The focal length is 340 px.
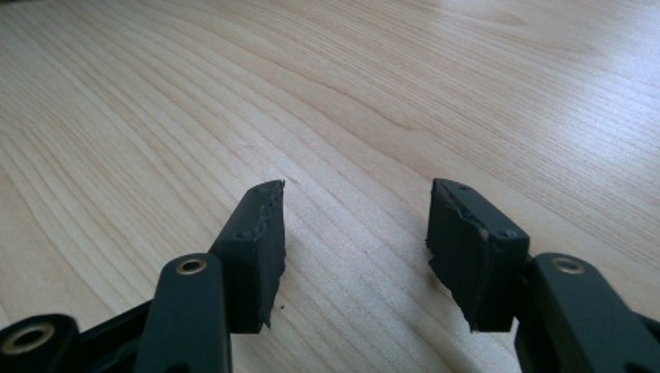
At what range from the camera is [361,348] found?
9.6 cm

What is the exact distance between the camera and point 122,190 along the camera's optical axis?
12.7 centimetres

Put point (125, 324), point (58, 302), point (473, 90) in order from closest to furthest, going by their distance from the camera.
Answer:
point (125, 324)
point (58, 302)
point (473, 90)

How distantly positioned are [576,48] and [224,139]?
168 mm

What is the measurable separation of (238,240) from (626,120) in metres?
0.16

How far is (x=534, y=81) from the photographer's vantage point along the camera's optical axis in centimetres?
14.9

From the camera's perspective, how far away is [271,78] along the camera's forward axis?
0.16 metres

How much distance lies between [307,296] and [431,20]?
0.15 metres

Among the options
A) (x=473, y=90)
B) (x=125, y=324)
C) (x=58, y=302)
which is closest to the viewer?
(x=125, y=324)

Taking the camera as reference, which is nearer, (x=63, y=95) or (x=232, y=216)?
(x=232, y=216)

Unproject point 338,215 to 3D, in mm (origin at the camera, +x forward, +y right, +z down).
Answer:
(119, 3, 10)

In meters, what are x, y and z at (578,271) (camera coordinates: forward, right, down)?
(0.064, 0.047, 0.016)

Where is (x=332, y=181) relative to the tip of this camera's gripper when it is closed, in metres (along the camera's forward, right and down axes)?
(0.014, -0.008, -0.008)

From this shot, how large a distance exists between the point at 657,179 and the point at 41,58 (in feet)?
0.91

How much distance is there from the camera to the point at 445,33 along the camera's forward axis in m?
0.17

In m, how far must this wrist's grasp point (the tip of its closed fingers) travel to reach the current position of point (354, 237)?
0.01

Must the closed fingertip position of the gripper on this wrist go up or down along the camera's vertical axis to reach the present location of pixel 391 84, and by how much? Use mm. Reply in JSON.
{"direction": "up", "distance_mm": 52}

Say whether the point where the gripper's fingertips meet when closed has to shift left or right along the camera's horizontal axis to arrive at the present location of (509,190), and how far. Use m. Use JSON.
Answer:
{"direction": "right", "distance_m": 0.056}

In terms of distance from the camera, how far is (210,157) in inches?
5.27

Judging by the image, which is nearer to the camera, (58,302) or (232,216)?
(232,216)

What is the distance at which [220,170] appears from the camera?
0.428ft

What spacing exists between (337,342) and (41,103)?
0.547 ft

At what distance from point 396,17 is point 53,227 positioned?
178 millimetres

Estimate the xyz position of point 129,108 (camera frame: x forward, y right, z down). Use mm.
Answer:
(149, -88, -35)

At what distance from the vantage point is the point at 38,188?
0.421ft

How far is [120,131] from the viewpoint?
0.14 m

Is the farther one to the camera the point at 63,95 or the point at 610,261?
the point at 63,95
